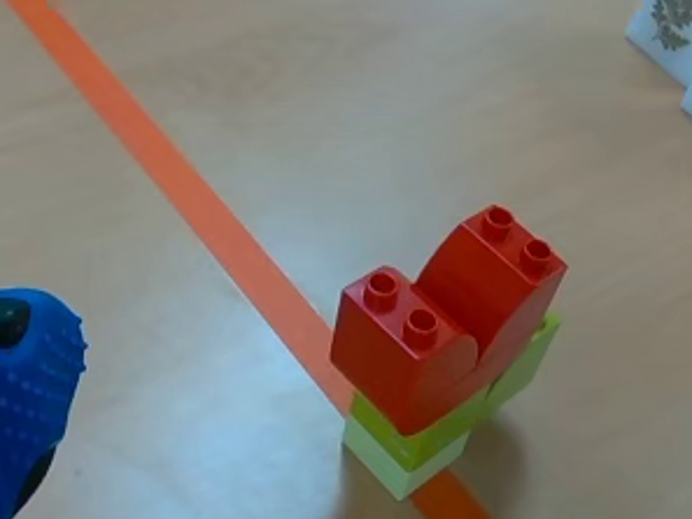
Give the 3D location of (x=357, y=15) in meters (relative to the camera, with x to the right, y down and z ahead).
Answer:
(0.006, -0.129, 0.487)

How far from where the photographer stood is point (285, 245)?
37.9 centimetres

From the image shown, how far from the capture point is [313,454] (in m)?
0.318

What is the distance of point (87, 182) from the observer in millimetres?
388

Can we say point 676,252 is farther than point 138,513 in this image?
Yes

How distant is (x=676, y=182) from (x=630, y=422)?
0.141 metres

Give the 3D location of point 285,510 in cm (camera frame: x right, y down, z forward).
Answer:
(-2.0, 8.4, 30.4)

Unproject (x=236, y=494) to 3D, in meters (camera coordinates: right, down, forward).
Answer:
(-0.037, 0.079, 0.305)

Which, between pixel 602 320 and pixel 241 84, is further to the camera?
pixel 241 84

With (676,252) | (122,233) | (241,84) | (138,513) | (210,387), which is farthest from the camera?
(241,84)

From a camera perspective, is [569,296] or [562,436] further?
[569,296]

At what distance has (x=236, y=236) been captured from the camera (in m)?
0.378

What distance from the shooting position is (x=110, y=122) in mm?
414

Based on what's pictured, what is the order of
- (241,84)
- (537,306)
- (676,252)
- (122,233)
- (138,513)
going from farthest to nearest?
(241,84), (676,252), (122,233), (138,513), (537,306)

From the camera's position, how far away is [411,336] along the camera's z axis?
24.5cm

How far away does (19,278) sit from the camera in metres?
0.352

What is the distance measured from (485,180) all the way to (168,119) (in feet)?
0.479

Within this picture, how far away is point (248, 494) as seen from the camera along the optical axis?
0.306m

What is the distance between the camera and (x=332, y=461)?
1.040 feet

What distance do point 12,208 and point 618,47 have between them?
0.322m

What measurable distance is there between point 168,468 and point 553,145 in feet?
0.789

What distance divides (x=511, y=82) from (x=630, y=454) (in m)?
0.210

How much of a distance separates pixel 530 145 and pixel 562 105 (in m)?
0.038
